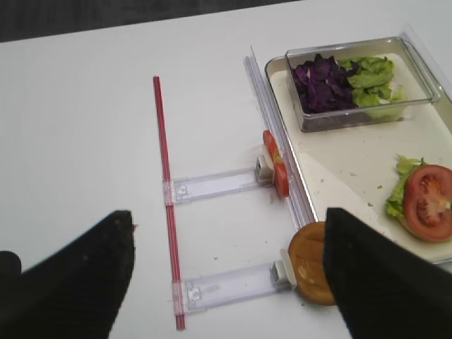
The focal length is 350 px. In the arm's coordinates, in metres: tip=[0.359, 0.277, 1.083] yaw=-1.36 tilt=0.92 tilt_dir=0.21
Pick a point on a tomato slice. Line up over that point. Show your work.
Tomato slice: pixel (427, 198)
Where the gripper would land: (228, 323)
Offset right in the image ≈ 0.246 m
Offset up in the image ≈ 0.131 m
Image right, in the arm's axes = (cos(yaw), sin(yaw)) = (cos(-1.36), sin(-1.36)) = (0.209, -0.978)
Image up, in the arm's axes = (-sin(yaw), cos(yaw)) = (0.978, 0.209)
Move = offset right × image right + offset up × image up = 0.246 × (0.209, -0.978) + 0.131 × (0.978, 0.209) = (0.180, -0.213) m
Target = tip + move = (0.359, 0.277) + (0.180, -0.213) = (0.539, 0.064) m
Distance to move = √(0.180² + (-0.213)²) = 0.279 m
Lined up to begin with (within 0.02 m)? 0.279 ≥ 0.02, so no
